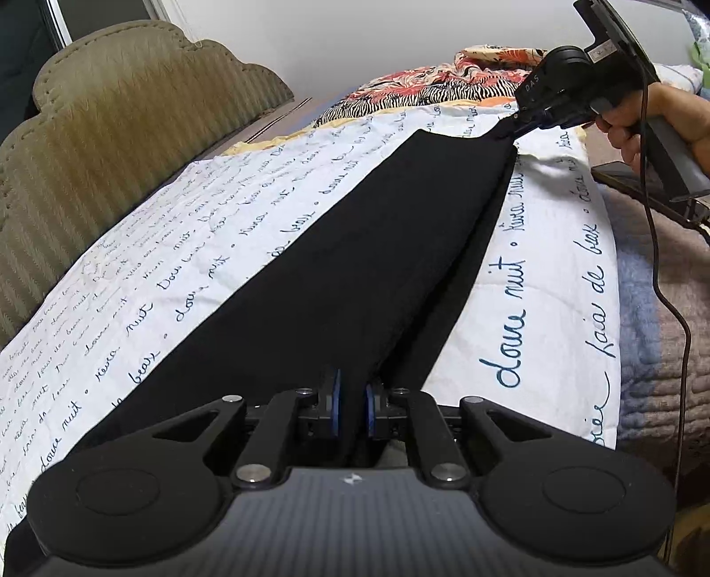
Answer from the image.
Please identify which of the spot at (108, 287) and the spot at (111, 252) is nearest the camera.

The spot at (108, 287)

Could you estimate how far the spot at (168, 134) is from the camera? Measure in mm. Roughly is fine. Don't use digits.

One thousand one hundred twelve millimetres

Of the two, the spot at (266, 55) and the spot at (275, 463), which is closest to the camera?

The spot at (275, 463)

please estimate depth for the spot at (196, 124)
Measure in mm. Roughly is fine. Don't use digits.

One thousand two hundred thirty-six millimetres

